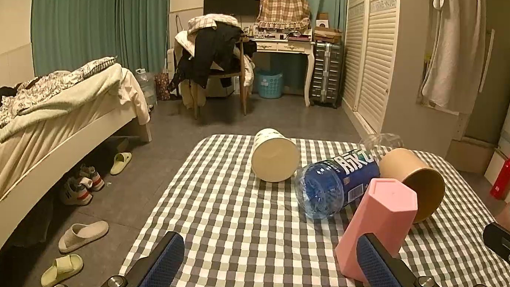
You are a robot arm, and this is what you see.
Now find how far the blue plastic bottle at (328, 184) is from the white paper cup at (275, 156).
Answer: 10.3 centimetres
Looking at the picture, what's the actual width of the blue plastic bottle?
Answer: 5.9 centimetres
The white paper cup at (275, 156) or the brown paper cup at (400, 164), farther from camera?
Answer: the white paper cup
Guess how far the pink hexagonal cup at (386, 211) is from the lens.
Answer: 16.3 centimetres
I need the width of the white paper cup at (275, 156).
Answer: 7.0 centimetres
